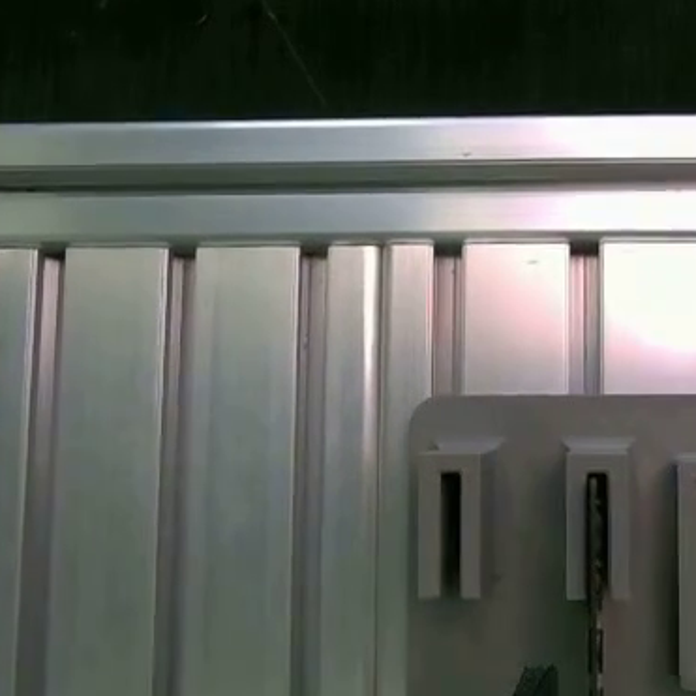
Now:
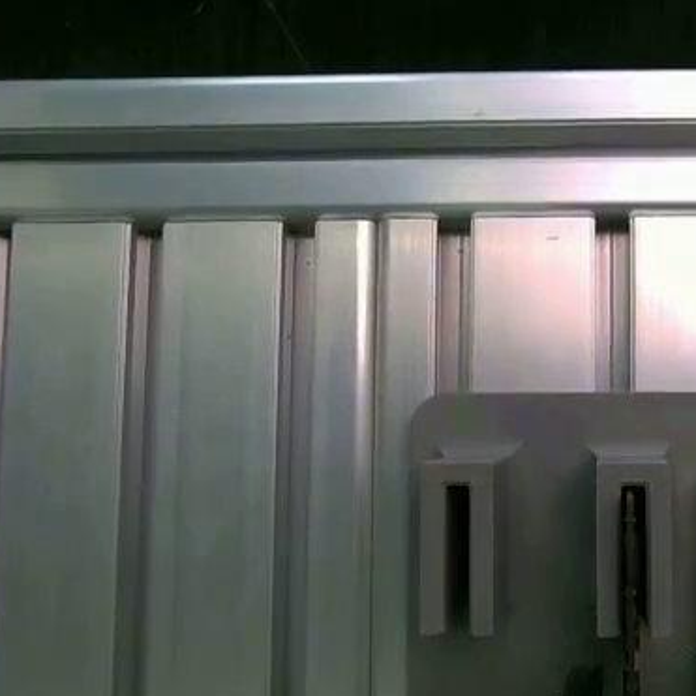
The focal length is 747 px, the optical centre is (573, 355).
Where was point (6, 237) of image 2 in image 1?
[59, 259]
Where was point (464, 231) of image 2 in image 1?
[456, 254]
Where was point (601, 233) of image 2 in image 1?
[575, 256]
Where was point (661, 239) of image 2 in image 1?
[626, 262]
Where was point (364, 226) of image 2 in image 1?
[371, 250]
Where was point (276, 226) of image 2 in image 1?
[294, 250]
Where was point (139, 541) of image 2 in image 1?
[176, 522]
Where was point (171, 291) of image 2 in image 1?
[203, 307]
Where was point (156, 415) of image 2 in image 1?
[190, 414]
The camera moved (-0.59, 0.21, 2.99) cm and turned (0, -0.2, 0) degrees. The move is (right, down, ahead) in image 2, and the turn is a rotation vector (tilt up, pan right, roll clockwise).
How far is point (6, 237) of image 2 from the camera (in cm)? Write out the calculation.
Match in image 1: (59, 259)
Lens distortion: too large to triangulate
Depth by eye ≈ 18.7 cm
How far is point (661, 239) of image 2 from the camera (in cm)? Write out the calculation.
Match in image 1: (626, 262)
Lens distortion: small
Corrected for the turn = (626, 262) rotated by (0, 0.2, 0) degrees = (629, 262)
Shift in x = 629 - 661 = -32 px
Pixels from centre = 629 - 573 = 56 px
Depth = (focal length · move right - pixels from centre · move ahead) / shift = (747 · (-0.59) - 56 · 2.99) / (-32) = (-440.73 - 167.44) / (-32) = -608.17 / (-32) = 19.0 cm
